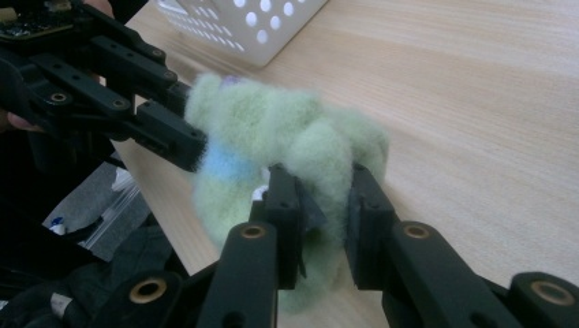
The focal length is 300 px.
Operator: Say the depth of the point at (82,254).
a: 47.3 cm b: 21.6 cm
Robot: a
Operator: Compute the depth of the point at (281,263) in camera coordinates.
a: 7.5 cm b: 16.3 cm
Robot: a
Operator: Depth estimate for the point at (141,21), please.
a: 45.5 cm b: 29.3 cm
Robot: a
